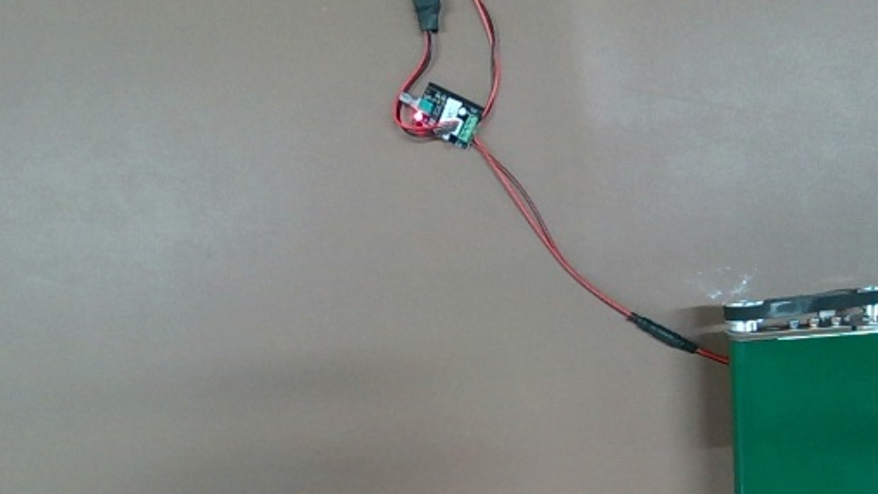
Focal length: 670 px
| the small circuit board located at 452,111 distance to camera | 52.2 cm |
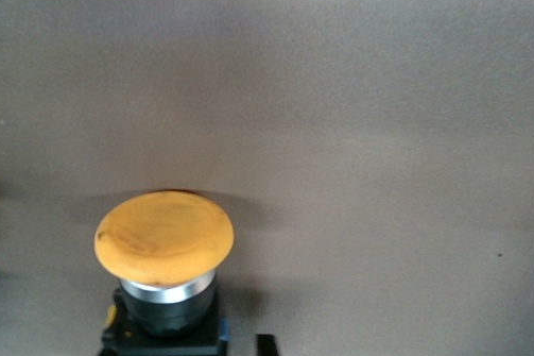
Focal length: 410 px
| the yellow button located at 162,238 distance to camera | 11.2 cm |
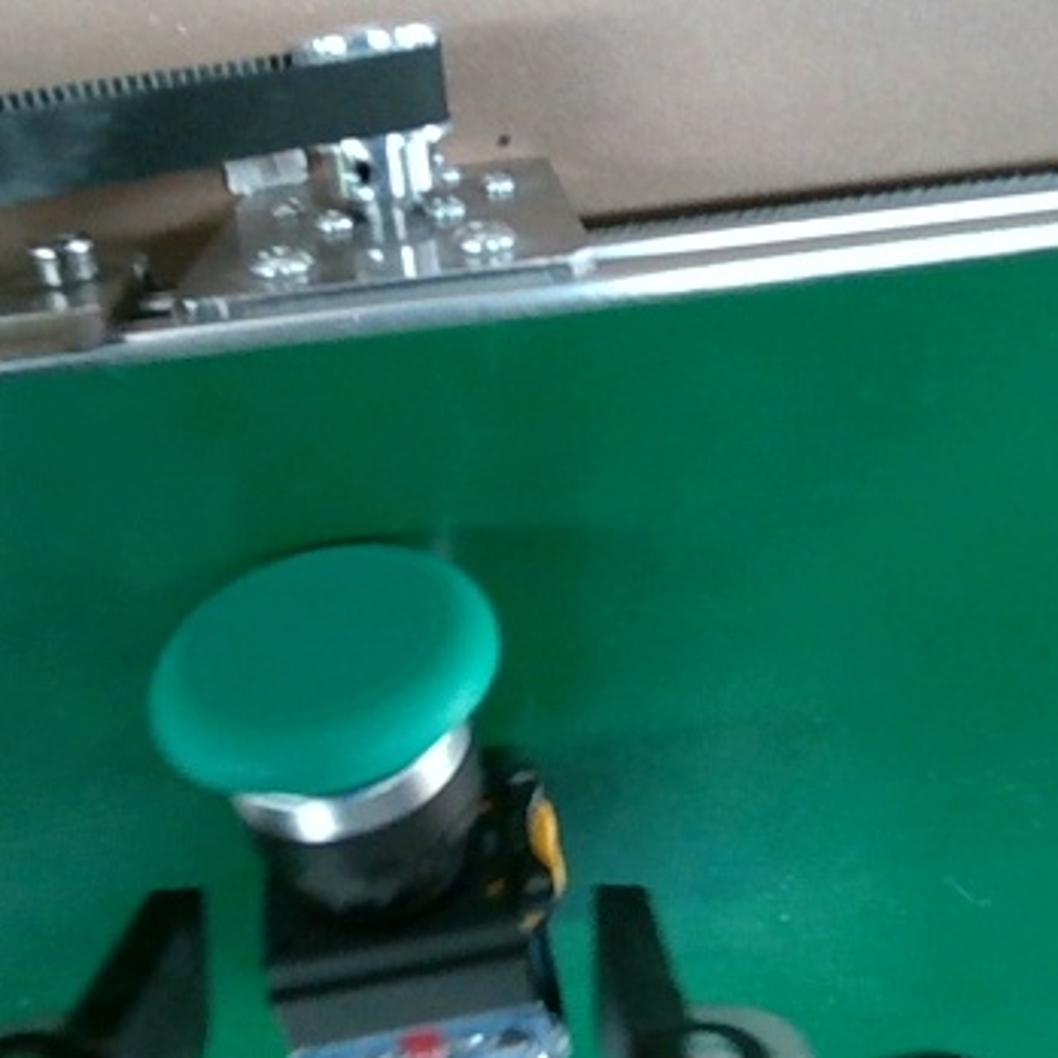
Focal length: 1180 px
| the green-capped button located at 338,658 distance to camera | 13.4 cm |
